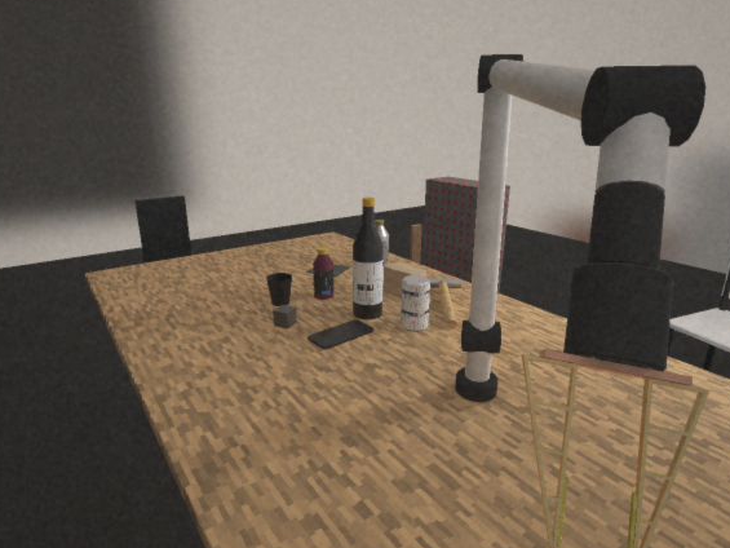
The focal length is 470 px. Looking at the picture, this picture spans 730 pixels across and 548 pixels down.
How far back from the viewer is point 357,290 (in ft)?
3.850

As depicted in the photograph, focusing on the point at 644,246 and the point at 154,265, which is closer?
the point at 644,246

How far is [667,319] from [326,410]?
2.040 ft

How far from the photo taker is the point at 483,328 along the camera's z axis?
2.707 ft

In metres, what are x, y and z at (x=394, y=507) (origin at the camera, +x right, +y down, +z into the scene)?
(0.039, 0.310, 0.629)

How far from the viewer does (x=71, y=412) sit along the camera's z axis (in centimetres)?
234.3

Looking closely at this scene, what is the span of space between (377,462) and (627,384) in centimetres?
53.2

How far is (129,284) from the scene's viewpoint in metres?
1.414

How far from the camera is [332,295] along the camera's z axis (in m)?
1.325

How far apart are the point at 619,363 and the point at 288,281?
3.297 ft

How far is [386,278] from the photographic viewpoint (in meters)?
1.349

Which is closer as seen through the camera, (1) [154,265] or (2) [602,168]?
(2) [602,168]

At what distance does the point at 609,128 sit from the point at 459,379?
603mm

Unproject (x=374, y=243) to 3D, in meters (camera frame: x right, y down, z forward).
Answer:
(0.021, -0.073, 1.131)

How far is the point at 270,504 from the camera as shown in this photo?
0.630m

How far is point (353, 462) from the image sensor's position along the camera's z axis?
2.323 feet
